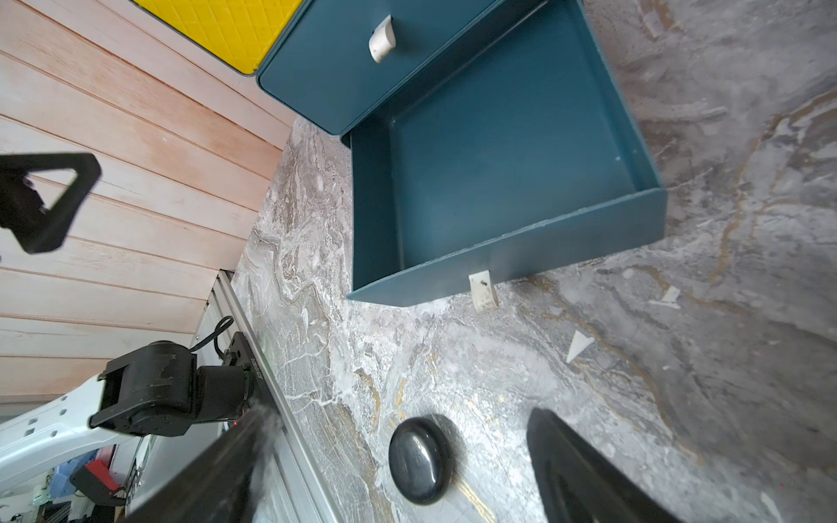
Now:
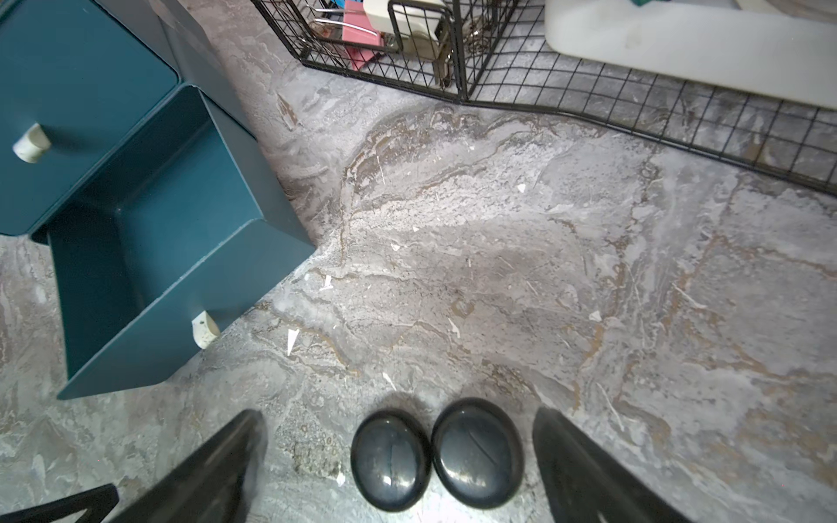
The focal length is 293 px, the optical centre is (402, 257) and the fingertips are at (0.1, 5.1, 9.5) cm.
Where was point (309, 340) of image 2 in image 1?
[610, 362]
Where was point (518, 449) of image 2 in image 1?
out of view
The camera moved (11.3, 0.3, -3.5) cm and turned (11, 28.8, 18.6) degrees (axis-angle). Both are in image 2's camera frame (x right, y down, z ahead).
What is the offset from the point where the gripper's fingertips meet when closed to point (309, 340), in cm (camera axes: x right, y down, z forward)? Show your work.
Match in image 1: (610, 362)
Lens distortion: small
Corrected for the turn = (610, 362) rotated by (-11, -28.8, -18.6) degrees = (470, 359)
Shift in x = 470 - 309 = 161 px
Pixels from centre = 470 - 402 = 68 px
Depth = (focal length * move right - pixels from centre * move ahead) / shift = (293 * 11.3 - 68 * (-3.5)) / 161 = (3310.9 - (-238)) / 161 = 3548.9 / 161 = 22.0 cm
Right of the camera ~ -6.9 cm
Down from the camera ~ 5.8 cm
From the fingertips = (right, down, depth) - fingertips = (-6.9, 5.8, 22.0) - (0.1, 5.1, 9.5) = (-7.0, 0.7, 12.5) cm
Between the fingers? no
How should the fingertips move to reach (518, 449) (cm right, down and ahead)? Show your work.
Match in image 1: out of view, so can't triangulate
Depth ~ 15.3 cm
Right of the camera ~ 6.1 cm
Down from the camera ~ 9.4 cm
From the fingertips = (right, down, depth) - fingertips = (6.1, 9.4, 15.3) - (0.1, 5.1, 9.5) = (6.0, 4.3, 5.8) cm
Between the fingers? no
